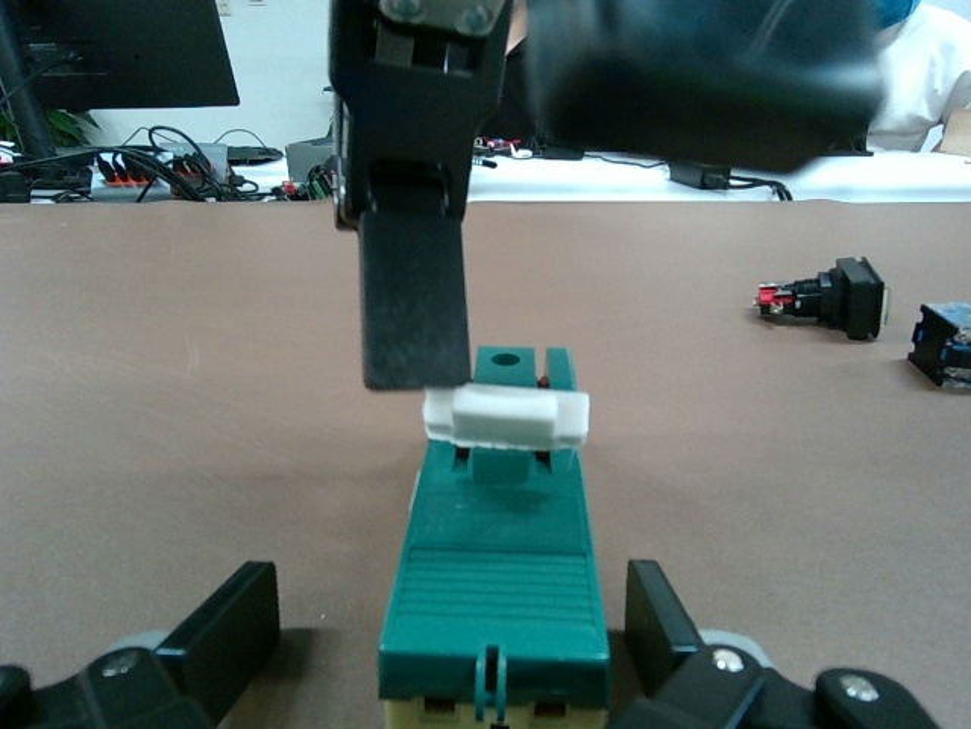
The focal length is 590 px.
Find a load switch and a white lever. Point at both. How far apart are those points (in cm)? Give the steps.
Load switch: pixel (501, 564), depth ≈ 12.8 cm
White lever: pixel (505, 418), depth ≈ 12.7 cm
Offset across the image ≈ 3.2 cm
Depth offset = 12.8 - 12.7 = 0.1 cm
Distance = √(offset across the image² + depth offset²) = √(3.2² + 0.1²) = 3.2 cm
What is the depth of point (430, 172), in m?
0.135
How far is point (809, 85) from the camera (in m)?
0.091
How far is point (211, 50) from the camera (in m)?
0.871
